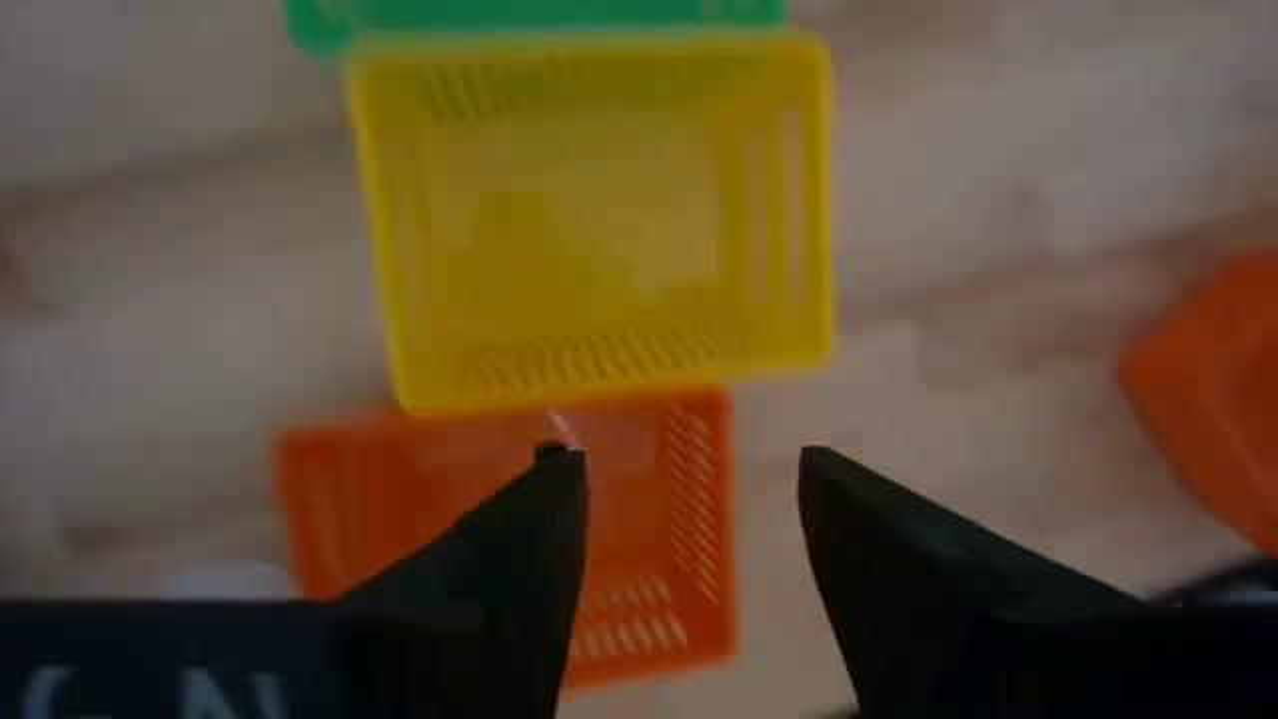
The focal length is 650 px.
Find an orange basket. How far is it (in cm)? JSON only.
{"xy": [384, 478], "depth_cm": 26.2}
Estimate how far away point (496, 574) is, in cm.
6.3
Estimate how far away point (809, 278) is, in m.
0.23
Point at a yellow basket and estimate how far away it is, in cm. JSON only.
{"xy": [596, 168], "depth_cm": 26.2}
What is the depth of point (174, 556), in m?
0.27
